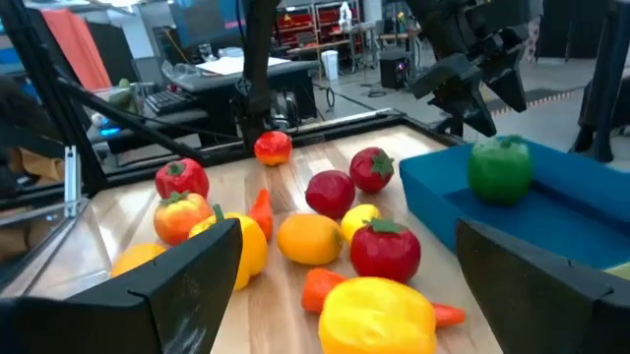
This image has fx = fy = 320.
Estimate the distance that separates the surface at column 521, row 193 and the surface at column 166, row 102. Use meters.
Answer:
1.123 m.
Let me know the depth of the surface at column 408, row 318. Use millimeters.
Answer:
212 mm.
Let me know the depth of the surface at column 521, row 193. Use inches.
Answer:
15.3 in.
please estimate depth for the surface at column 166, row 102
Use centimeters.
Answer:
112.8 cm.
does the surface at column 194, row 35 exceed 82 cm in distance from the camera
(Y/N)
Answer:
Y.
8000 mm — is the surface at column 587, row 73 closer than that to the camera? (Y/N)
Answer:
Y.
